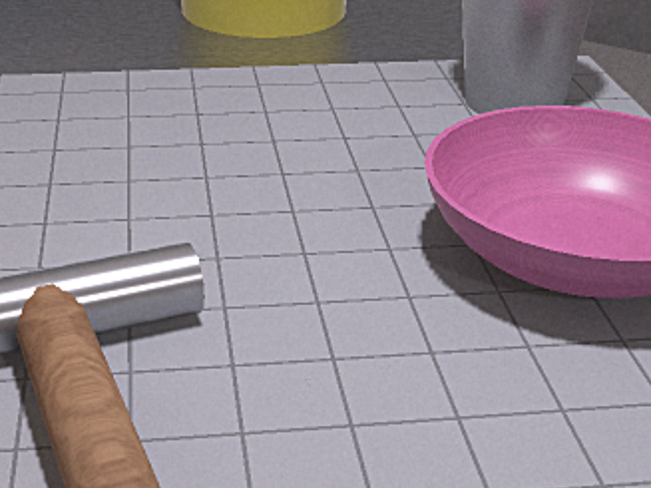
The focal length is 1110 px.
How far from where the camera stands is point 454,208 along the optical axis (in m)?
0.413

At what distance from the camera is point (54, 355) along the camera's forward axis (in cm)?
34.8

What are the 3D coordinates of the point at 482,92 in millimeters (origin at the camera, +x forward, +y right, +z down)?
(568, 81, -78)

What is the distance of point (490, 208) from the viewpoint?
476mm

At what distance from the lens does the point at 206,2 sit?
0.668 meters

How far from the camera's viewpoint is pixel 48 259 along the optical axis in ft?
1.448

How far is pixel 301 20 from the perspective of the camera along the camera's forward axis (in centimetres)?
66.8

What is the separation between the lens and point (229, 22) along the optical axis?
66.5 centimetres

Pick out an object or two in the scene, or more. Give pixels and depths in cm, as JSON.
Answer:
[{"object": "cup", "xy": [526, 6], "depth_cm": 53.0}, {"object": "bowl", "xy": [594, 198], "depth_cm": 48.9}, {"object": "hammer", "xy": [82, 417], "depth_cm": 32.2}]

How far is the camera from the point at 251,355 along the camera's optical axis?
392 mm

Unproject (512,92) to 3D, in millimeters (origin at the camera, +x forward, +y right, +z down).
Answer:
(559, 94, -77)
